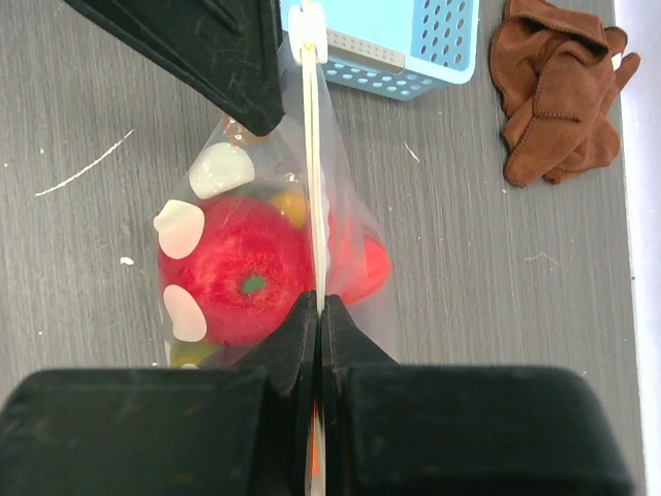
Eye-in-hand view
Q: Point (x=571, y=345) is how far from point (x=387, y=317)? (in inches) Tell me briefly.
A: Roughly 10.2 in in a straight line.
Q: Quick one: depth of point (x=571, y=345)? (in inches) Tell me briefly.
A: Depth: 18.8 in.
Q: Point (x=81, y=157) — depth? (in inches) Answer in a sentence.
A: Its depth is about 11.2 in.
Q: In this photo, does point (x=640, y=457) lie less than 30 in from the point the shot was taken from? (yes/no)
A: Yes.
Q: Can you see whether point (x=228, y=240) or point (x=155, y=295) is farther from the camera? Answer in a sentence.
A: It would be point (x=155, y=295).
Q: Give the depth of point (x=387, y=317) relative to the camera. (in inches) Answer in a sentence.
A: That's 15.0 in.
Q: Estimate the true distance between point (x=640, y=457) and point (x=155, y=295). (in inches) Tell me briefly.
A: roughly 24.7 in
